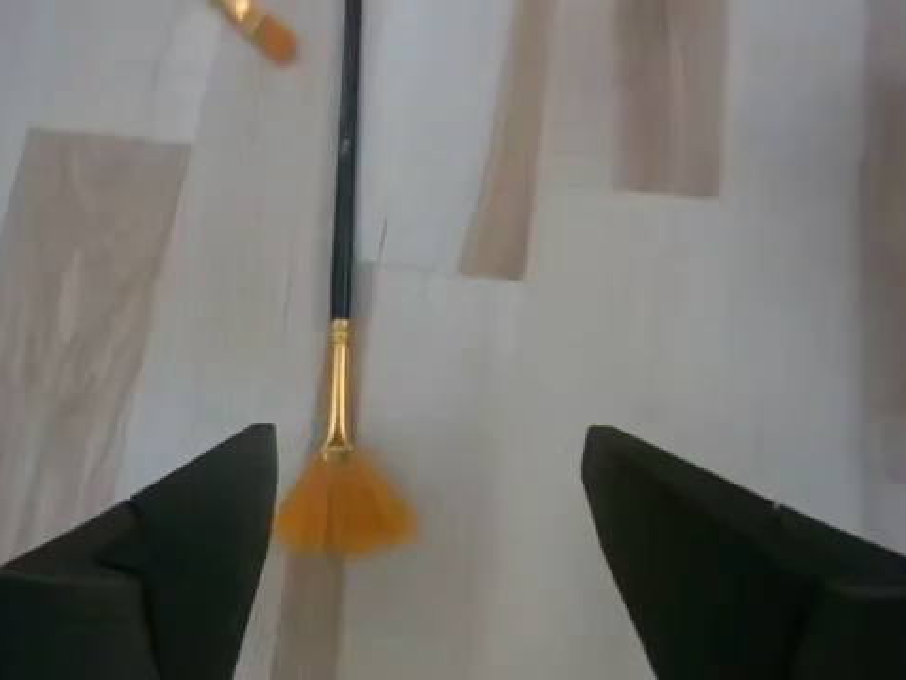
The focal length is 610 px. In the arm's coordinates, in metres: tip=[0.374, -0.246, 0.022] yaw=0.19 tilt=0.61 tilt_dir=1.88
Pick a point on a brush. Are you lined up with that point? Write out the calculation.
Brush: at (342, 512)
Where the gripper would land, going straight down: (447, 464)
Error right in the picture ≈ -0.023 m
Error up in the picture ≈ -0.011 m
Picture right, in the arm's axes = (cos(yaw), sin(yaw)) = (cos(0.19), sin(0.19)) = (0.982, 0.189)
Picture up, in the arm's axes = (-sin(yaw), cos(yaw)) = (-0.189, 0.982)
Move = error right · picture right + error up · picture up = -0.023 · (0.982, 0.189) + (-0.011) · (-0.189, 0.982) = (-0.021, -0.015) m
Target = tip + move = (0.374, -0.246) + (-0.021, -0.015) = (0.353, -0.261) m
Length of the move = √((-0.021)² + (-0.015)²) = 0.026 m
Lined up (within 0.02 m)? 0.026 ≥ 0.02, so no
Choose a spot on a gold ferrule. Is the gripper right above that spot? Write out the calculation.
Gold ferrule: at (338, 442)
Where the gripper would land, going straight down: (447, 464)
Error right in the picture ≈ -0.025 m
Error up in the picture ≈ 0.005 m
Picture right, in the arm's axes = (cos(yaw), sin(yaw)) = (cos(0.19), sin(0.19)) = (0.982, 0.189)
Picture up, in the arm's axes = (-sin(yaw), cos(yaw)) = (-0.189, 0.982)
Move = error right · picture right + error up · picture up = -0.025 · (0.982, 0.189) + 0.005 · (-0.189, 0.982) = (-0.025, 0.000) m
Target = tip + move = (0.374, -0.246) + (-0.025, 0.000) = (0.349, -0.246) m
Length of the move = √((-0.025)² + 0.000²) = 0.025 m
Lined up (within 0.02 m)? 0.025 ≥ 0.02, so no
